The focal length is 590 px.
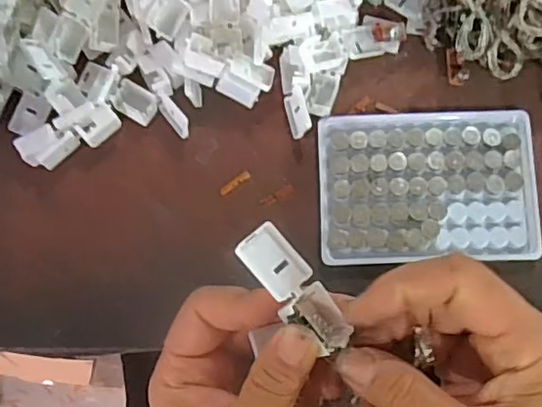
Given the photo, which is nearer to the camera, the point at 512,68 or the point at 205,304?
the point at 205,304

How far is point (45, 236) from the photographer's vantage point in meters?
0.372

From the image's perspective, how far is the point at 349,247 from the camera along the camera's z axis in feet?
1.154

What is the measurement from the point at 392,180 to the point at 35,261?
0.225 m

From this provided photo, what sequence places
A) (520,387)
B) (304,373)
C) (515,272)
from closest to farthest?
(520,387) < (304,373) < (515,272)

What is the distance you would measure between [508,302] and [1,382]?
1.068m

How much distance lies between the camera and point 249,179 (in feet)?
1.242

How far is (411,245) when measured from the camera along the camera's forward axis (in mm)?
350

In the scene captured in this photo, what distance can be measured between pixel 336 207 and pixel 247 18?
13.0 centimetres

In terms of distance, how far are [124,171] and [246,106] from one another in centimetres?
8.8

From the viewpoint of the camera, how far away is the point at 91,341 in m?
0.356

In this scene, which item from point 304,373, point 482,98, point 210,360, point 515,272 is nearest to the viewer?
point 304,373

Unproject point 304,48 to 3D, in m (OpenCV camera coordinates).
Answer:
(0.021, -0.093, 0.379)

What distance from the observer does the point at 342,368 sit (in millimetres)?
224

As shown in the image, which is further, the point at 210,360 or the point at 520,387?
the point at 210,360

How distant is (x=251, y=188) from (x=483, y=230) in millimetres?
145

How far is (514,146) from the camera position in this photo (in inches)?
14.32

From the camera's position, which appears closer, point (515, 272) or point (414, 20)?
point (515, 272)

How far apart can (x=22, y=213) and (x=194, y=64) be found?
141 millimetres

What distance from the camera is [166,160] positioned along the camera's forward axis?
0.388 meters

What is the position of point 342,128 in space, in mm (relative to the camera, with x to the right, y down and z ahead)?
(46, -45, 382)

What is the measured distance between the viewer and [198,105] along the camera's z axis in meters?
0.394

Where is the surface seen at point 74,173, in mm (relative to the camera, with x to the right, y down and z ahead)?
(-124, -17, 387)
